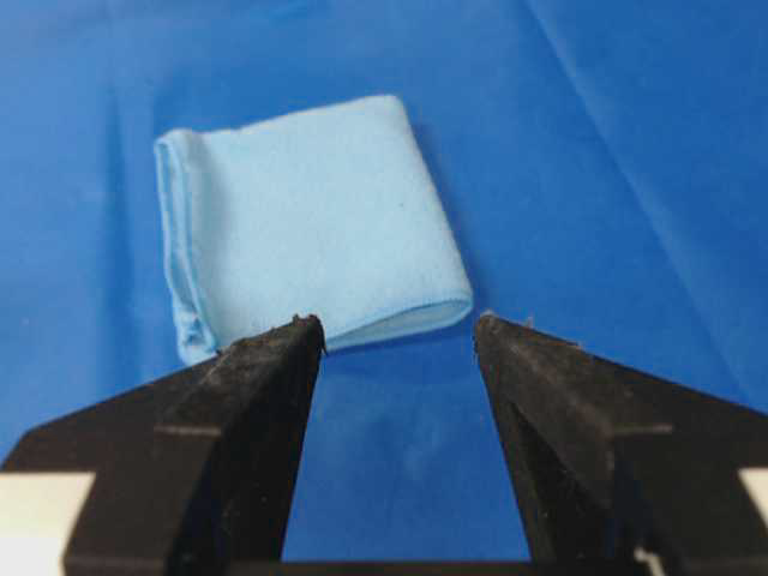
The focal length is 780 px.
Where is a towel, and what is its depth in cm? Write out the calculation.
Position in the image: (300, 213)
Endpoints: (164, 254), (441, 208)
Size in pixels = √((441 - 164)² + (254 - 208)²) = 281 px
Actual size ≈ 14.4 cm
Depth = focal length × actual size / size in pixels = 780 × 14.4 / 281 = 40.0 cm
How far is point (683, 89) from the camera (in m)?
0.468
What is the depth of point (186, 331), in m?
0.370
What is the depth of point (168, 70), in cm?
50.1
